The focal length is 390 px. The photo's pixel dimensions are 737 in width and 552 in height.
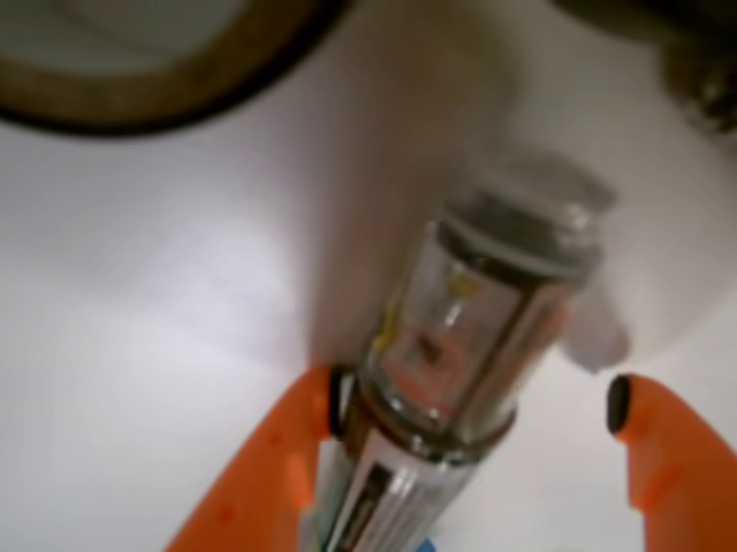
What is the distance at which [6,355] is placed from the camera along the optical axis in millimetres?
81

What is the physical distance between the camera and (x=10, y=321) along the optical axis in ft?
0.254

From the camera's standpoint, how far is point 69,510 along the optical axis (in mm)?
103

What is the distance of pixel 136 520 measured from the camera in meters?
0.105

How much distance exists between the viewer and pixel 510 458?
9.2 centimetres

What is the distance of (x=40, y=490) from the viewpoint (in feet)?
0.327

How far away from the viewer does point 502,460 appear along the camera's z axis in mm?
92

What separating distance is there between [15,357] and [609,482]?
13.6cm

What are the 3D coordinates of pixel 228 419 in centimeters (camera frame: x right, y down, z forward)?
(-3.5, 3.1, 8.9)

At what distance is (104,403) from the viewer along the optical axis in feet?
0.285

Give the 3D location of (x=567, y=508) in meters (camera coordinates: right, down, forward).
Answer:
(0.047, 0.057, 0.099)

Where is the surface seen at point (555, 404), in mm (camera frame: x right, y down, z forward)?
(38, 26, 85)

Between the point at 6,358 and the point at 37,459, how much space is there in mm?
31

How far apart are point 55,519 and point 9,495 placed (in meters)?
0.013

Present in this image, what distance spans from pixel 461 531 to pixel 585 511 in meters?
0.032

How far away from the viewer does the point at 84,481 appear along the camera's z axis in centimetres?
9.8

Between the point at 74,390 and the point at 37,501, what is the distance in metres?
0.046
